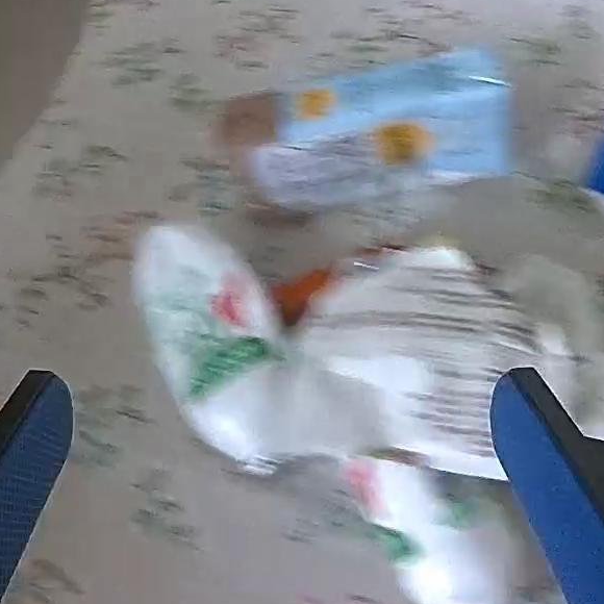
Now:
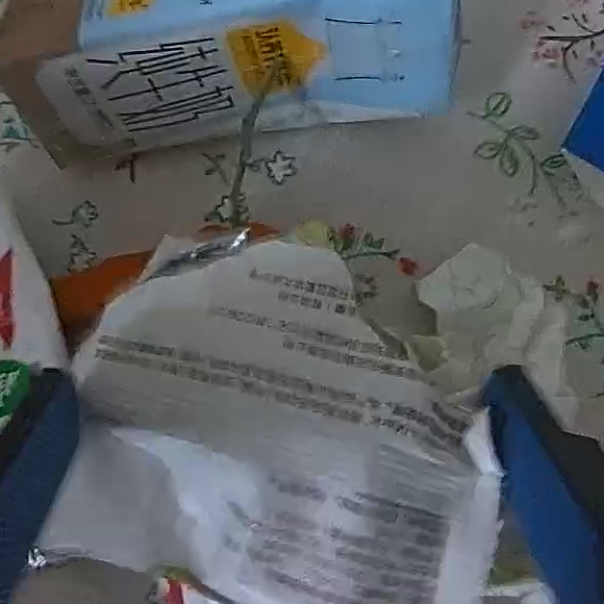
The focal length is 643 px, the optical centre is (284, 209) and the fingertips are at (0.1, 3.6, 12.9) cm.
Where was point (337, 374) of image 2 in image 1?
[472, 313]
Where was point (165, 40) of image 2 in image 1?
[336, 135]
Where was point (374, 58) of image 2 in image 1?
[463, 140]
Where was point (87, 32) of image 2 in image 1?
[284, 131]
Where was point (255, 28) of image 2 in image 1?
[391, 126]
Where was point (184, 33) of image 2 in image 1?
[348, 130]
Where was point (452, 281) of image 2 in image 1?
[519, 277]
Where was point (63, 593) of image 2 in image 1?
[268, 504]
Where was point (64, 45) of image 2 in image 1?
[267, 139]
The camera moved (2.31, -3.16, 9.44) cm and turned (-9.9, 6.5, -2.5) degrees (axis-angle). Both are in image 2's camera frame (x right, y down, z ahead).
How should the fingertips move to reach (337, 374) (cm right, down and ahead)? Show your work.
Same point in image 1: (472, 313)
Lens distortion: small
Corrected for the turn = (472, 313) rotated by (9.9, -6.5, 2.5) degrees = (391, 206)
Parallax in y = 206 - 374 = -168 px
Pixels from centre = 206 - 209 = -3 px
Depth = (focal length × move down - pixels from centre × move ahead) / parallax = (643 × (-3.16) - (-3) × 9.44) / (-168) = (-2031.88 - (-28.32)) / (-168) = -2003.56 / (-168) = 11.9 cm
Right of the camera = (x - centre x) × depth / focal length = (337 - 284) × 11.9 / 643 = 1.0 cm
Down from the camera = (y - centre y) × depth / focal length = (374 - 209) × 11.9 / 643 = 3.1 cm
From the fingertips = (right, down, depth) - fingertips = (1.0, 3.1, 11.9) - (0.1, 3.6, 12.9) = (0.9, -0.5, -1.0) cm
Between the fingers? yes
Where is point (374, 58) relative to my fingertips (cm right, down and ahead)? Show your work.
Same point in image 1: (463, 140)
Lens distortion: small
Corrected for the turn = (463, 140) rotated by (9.9, -6.5, 2.5) degrees = (396, 34)
Parallax in y = 34 - 58 = -24 px
Pixels from centre = 34 - 209 = -175 px
Depth = (focal length × move down - pixels from centre × move ahead) / parallax = (643 × (-3.16) - (-175) × 9.44) / (-24) = (-2031.88 - (-1652)) / (-24) = -379.88 / (-24) = 15.8 cm
Right of the camera = (x - centre x) × depth / focal length = (374 - 284) × 15.8 / 643 = 2.2 cm
Down from the camera = (y - centre y) × depth / focal length = (58 - 209) × 15.8 / 643 = -3.7 cm
From the fingertips = (right, down, depth) - fingertips = (2.2, -3.7, 15.8) - (0.1, 3.6, 12.9) = (2.1, -7.3, 2.9) cm
Between the fingers? no
